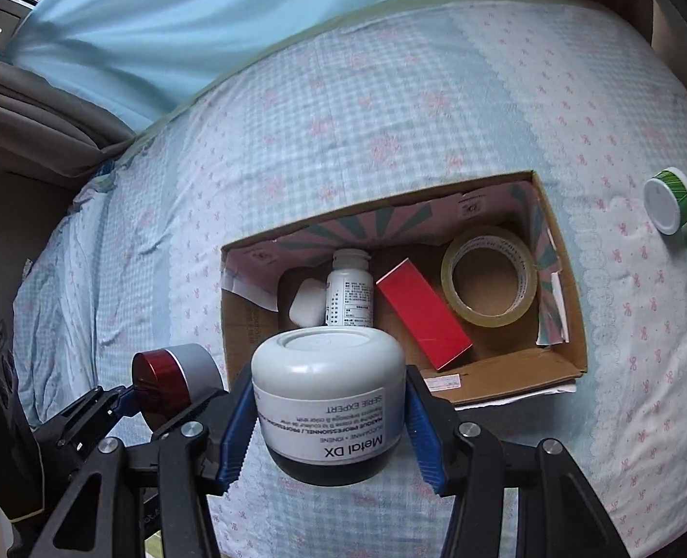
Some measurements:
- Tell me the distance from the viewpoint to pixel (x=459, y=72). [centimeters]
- 32.1 centimeters
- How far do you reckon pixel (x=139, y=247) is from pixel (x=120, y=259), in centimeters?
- 10.2 centimeters
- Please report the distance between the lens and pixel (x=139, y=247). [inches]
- 20.5 inches
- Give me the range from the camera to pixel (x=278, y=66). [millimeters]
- 454 millimeters
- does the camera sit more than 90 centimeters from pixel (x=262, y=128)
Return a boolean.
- False
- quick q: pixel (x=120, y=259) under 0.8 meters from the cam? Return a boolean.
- True
